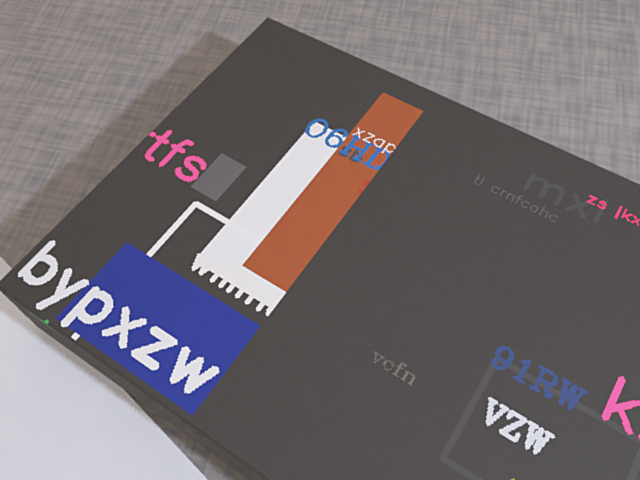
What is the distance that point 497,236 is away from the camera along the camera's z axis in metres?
0.20

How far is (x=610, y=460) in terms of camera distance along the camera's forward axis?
0.17m

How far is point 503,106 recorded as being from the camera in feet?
0.91

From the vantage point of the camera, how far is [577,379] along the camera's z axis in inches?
7.11

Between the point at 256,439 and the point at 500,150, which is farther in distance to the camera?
the point at 500,150

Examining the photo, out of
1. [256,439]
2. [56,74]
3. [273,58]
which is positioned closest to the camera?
[256,439]

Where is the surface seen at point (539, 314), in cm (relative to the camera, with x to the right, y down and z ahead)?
(6.6, 2.2, 19.1)

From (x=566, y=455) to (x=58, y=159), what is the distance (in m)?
0.22

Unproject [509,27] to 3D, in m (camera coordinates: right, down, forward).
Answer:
(0.091, -0.101, 0.303)

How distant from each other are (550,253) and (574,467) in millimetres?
65

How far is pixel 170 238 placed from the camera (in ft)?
0.68

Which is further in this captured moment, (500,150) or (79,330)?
(500,150)

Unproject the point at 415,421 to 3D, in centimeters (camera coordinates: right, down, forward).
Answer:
(2.6, 5.0, 17.6)

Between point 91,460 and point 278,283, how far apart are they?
0.275 ft

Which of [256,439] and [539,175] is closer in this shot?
[256,439]

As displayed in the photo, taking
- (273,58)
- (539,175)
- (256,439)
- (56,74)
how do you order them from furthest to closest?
(56,74), (273,58), (539,175), (256,439)

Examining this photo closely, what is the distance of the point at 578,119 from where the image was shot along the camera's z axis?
27.4 cm

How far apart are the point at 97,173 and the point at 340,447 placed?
15.8 centimetres

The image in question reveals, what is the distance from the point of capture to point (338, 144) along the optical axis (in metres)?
0.23

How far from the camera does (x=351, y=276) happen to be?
199 mm

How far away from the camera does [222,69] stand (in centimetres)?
24.6

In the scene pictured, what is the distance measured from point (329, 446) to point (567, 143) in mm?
169

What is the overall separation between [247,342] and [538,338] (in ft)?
0.28
